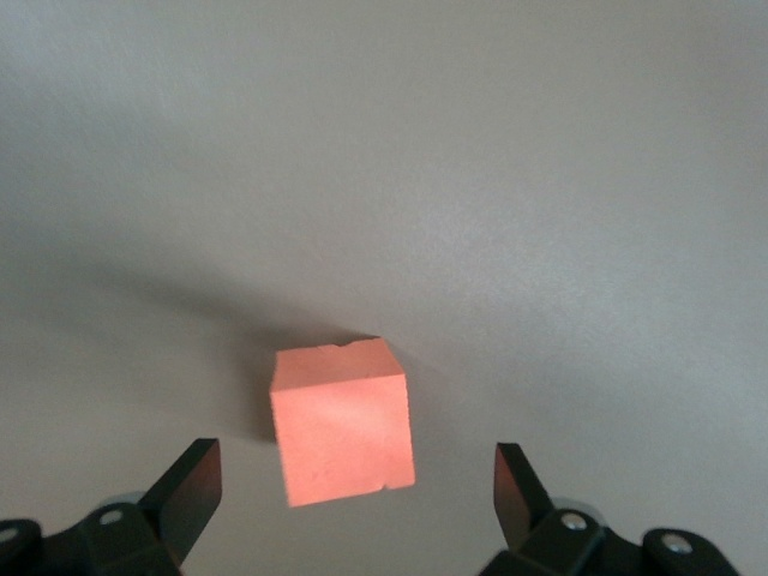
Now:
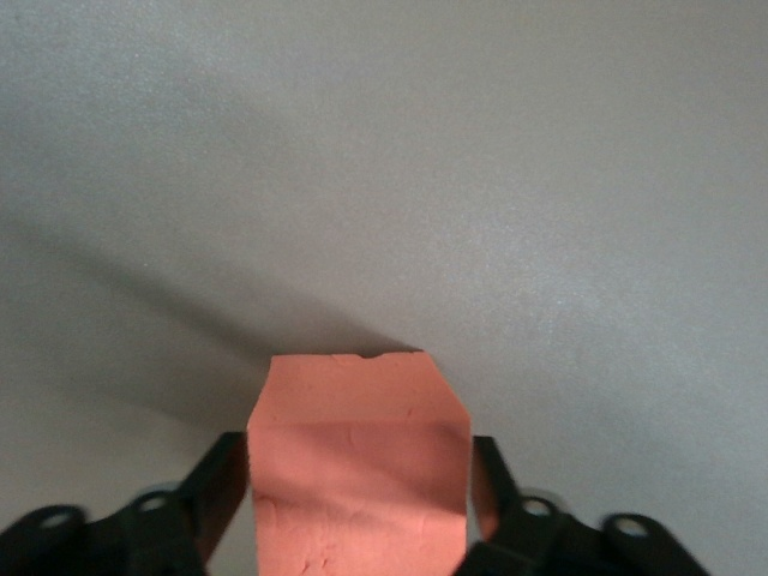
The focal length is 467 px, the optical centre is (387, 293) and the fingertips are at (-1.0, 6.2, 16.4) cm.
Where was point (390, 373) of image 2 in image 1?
[356, 354]
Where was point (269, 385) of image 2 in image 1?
[279, 368]
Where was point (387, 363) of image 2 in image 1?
[354, 347]
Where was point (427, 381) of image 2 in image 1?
[381, 356]
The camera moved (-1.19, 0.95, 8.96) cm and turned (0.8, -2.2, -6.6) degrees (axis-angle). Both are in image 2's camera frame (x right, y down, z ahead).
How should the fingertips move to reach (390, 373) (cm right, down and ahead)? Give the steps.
Match in image 1: (356, 354)
Lens distortion: small
Without the rotation = (356, 354) rotated by (-0.8, 2.2, 6.6) degrees = (367, 358)
Disparity in x = 367 − 390 = -23 px
Pixels from centre = 367 − 387 = -20 px
Depth = (focal length × move right − pixels from centre × move ahead) / disparity = (467 × (-1.19) − (-20) × 8.96) / (-23) = (-555.73 − (-179.2)) / (-23) = -376.53 / (-23) = 16.4 cm
Right of the camera = (x − centre x) × depth / focal length = (390 − 387) × 16.4 / 467 = 0.1 cm
Down from the camera = (y − centre y) × depth / focal length = (373 − 293) × 16.4 / 467 = 2.8 cm
From the fingertips = (right, down, depth) − fingertips = (0.1, 2.8, 16.4) − (-1.0, 6.2, 16.4) = (1.1, -3.4, 0.0) cm
Is that point where the fingertips would close? no
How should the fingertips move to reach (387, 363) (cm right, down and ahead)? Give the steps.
Match in image 1: (354, 347)
Lens distortion: small
Without the rotation = (354, 347) rotated by (-0.8, 2.2, 6.6) degrees = (366, 350)
Disparity in x = 366 − 387 = -21 px
Pixels from centre = 366 − 387 = -21 px
Depth = (focal length × move right − pixels from centre × move ahead) / disparity = (467 × (-1.19) − (-21) × 8.96) / (-21) = (-555.73 − (-188.16)) / (-21) = -367.57 / (-21) = 17.5 cm
Right of the camera = (x − centre x) × depth / focal length = (387 − 387) × 17.5 / 467 = 0.0 cm
Down from the camera = (y − centre y) × depth / focal length = (363 − 293) × 17.5 / 467 = 2.6 cm
From the fingertips = (right, down, depth) − fingertips = (0.0, 2.6, 17.5) − (-1.0, 6.2, 16.4) = (1.0, -3.6, 1.1) cm
Is that point where the fingertips would close? no
